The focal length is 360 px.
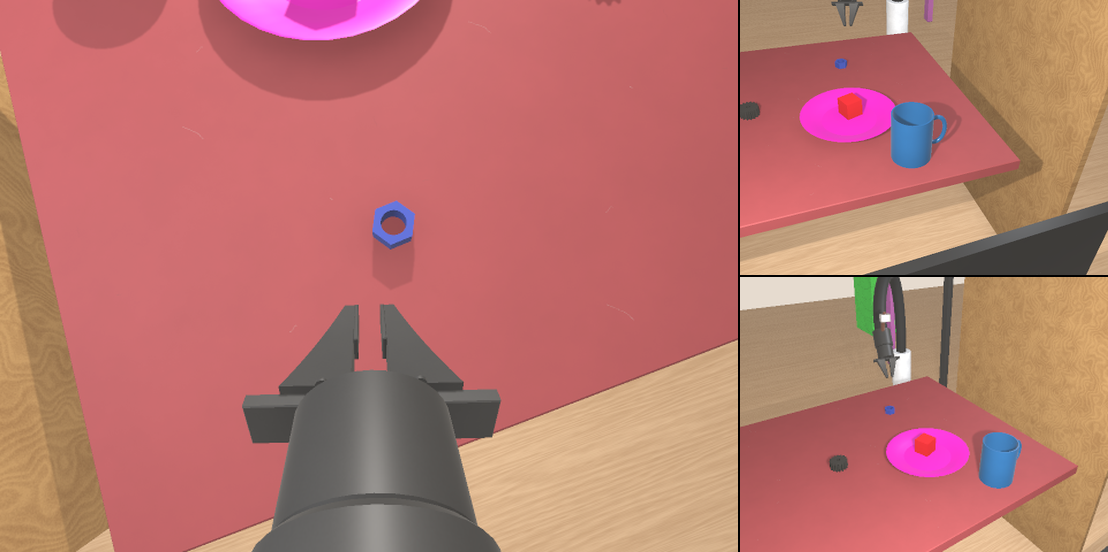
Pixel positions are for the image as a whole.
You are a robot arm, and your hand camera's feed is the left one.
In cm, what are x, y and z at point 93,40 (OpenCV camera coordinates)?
(-26.6, -22.7, 34.2)

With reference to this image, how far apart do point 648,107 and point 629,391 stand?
78.0cm

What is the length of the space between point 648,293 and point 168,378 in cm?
39.4

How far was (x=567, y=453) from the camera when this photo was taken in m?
0.83

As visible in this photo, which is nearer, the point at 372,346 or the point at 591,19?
the point at 372,346

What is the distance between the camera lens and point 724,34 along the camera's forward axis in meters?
0.32

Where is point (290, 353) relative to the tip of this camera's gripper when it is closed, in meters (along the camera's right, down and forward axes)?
(-0.064, 0.043, 0.095)

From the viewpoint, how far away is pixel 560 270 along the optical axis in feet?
0.95

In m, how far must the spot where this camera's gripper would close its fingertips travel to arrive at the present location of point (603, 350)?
0.21

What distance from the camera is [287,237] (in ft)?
1.00

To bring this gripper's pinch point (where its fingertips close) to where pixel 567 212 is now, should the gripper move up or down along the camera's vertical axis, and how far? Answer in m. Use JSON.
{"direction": "up", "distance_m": 0.074}

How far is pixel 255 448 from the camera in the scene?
27.9cm

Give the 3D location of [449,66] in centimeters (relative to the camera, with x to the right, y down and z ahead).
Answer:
(7.2, -18.9, 32.2)

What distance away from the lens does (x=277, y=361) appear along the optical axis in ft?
0.94

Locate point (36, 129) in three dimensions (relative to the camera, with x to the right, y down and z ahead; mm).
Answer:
(-309, -137, 330)

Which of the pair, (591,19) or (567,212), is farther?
(591,19)

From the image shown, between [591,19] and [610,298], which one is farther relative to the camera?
[591,19]

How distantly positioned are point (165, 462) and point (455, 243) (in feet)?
0.96

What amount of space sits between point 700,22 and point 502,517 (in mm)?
928

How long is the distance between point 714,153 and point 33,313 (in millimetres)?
775

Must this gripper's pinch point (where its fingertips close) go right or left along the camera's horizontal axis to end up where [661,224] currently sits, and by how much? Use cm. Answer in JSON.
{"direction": "right", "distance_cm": 23.9}

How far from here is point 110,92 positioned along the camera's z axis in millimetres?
333

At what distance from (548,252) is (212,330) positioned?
28.4cm

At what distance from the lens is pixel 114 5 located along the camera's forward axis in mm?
347

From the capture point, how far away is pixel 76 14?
348 mm
